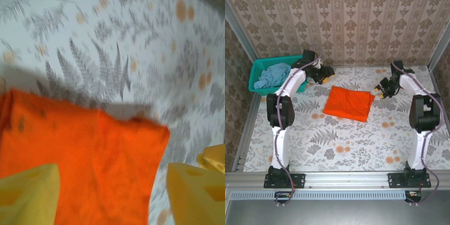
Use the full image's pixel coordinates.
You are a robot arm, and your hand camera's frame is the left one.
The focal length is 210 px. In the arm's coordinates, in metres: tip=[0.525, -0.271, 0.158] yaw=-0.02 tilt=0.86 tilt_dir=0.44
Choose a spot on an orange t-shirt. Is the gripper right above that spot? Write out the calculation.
Orange t-shirt: at (80, 160)
Spot straight below the gripper: (19, 130)
Offset right in the image ≈ 0.065 m
Offset up in the image ≈ -0.048 m
Image right, in the arm's axes = (cos(yaw), sin(yaw)) = (cos(-0.02), sin(-0.02)) = (1.000, -0.020)
Image up, in the arm's axes = (-sin(yaw), cos(yaw)) = (0.020, 1.000)
Move = offset right × image right + offset up × image up = 0.065 × (1.000, -0.020) + (-0.048) × (0.020, 1.000) = (0.064, -0.049) m
New position = tip + move = (0.525, -0.271) + (0.064, -0.049) = (0.589, -0.320) m
Length of the move = √(0.064² + (-0.049)²) = 0.081 m
Lined up (within 0.02 m)? 0.081 ≥ 0.02, so no
